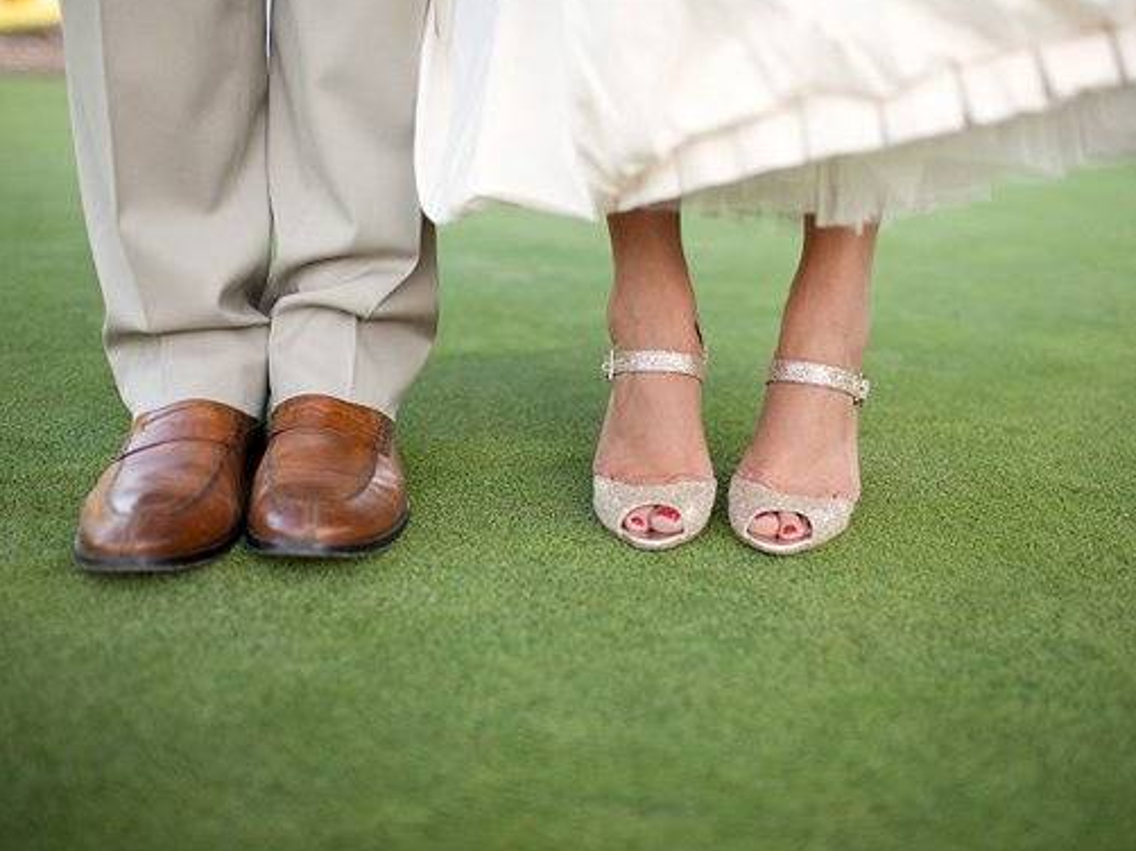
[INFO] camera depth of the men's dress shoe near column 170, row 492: 1.197m
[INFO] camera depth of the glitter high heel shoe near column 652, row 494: 1.267m
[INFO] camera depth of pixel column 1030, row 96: 1.128m
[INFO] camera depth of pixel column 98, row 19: 1.251m
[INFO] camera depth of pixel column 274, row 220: 1.354m
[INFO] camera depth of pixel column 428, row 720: 1.032m
